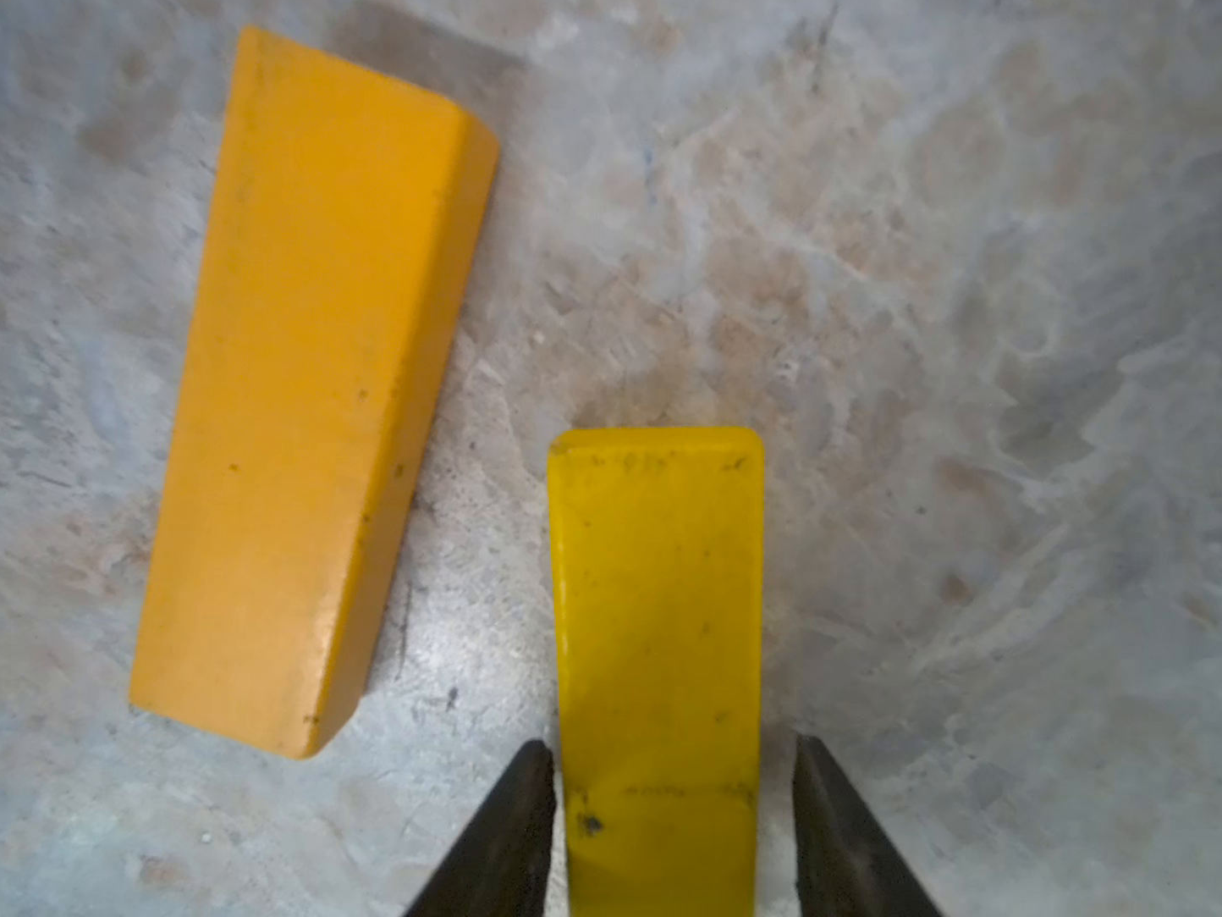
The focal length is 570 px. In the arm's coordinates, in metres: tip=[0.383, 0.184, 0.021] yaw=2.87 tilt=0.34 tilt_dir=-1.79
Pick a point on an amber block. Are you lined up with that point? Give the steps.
Amber block: pixel (316, 392)
Where the gripper would land: (667, 765)
Offset right in the image ≈ -0.048 m
Offset up in the image ≈ 0.058 m
Image right, in the arm's axes = (cos(yaw), sin(yaw)) = (cos(2.87), sin(2.87)) = (-0.963, 0.268)
Image up, in the arm's axes = (-sin(yaw), cos(yaw)) = (-0.268, -0.963)
Move = offset right × image right + offset up × image up = -0.048 × (-0.963, 0.268) + 0.058 × (-0.268, -0.963) = (0.031, -0.069) m
Goal = tip + move = (0.383, 0.184) + (0.031, -0.069) = (0.414, 0.115) m
Length of the move = √(0.031² + (-0.069)²) = 0.076 m
Lined up (within 0.02 m)? 0.076 ≥ 0.02, so no
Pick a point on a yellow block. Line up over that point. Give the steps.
Yellow block: pixel (658, 604)
Where the gripper would land: (667, 765)
Offset right in the image ≈ -0.001 m
Offset up in the image ≈ 0.031 m
Image right, in the arm's axes = (cos(yaw), sin(yaw)) = (cos(2.87), sin(2.87)) = (-0.963, 0.268)
Image up, in the arm's axes = (-sin(yaw), cos(yaw)) = (-0.268, -0.963)
Move = offset right × image right + offset up × image up = -0.001 × (-0.963, 0.268) + 0.031 × (-0.268, -0.963) = (-0.007, -0.030) m
Goal = tip + move = (0.383, 0.184) + (-0.007, -0.030) = (0.376, 0.154) m
Length of the move = √((-0.007)² + (-0.030)²) = 0.031 m
Already lined up (within 0.02 m)? 0.031 ≥ 0.02, so no
